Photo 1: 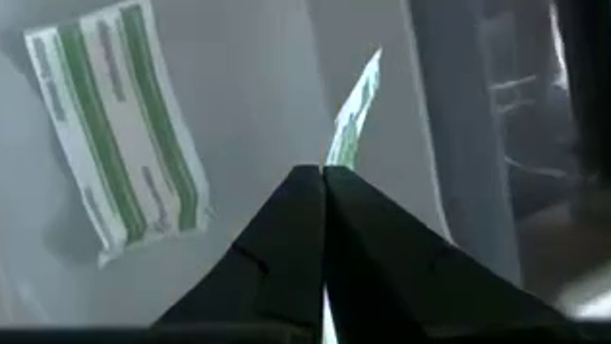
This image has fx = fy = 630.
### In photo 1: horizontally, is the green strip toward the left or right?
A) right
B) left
B

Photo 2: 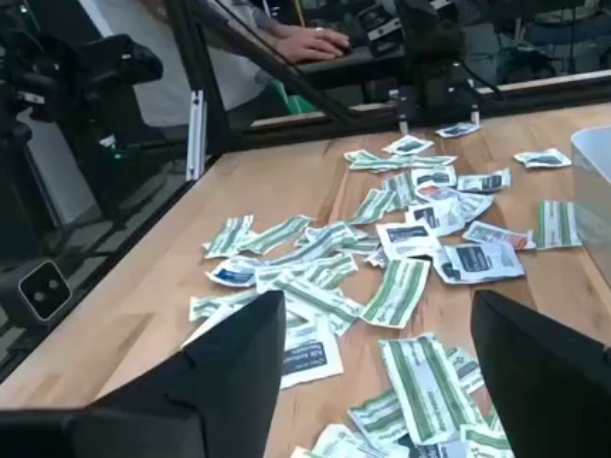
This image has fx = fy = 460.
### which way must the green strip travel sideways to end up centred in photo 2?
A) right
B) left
B

